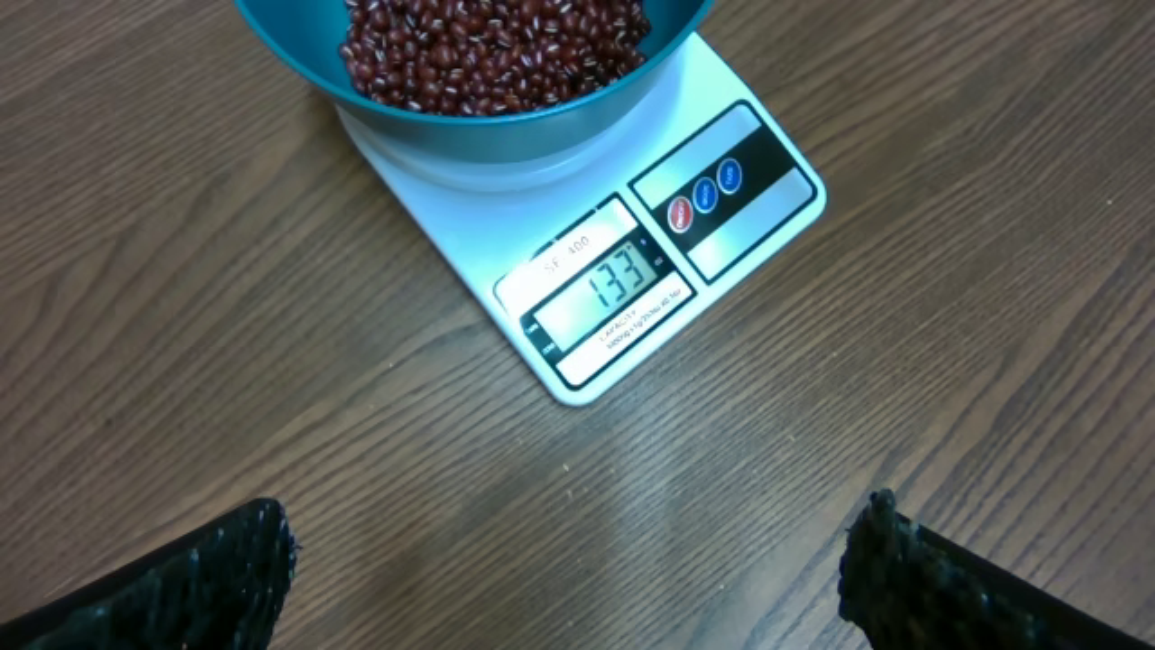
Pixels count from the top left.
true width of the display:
2.1 centimetres
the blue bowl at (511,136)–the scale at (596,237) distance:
7.4 centimetres
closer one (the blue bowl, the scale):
the blue bowl
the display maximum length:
5.1 centimetres
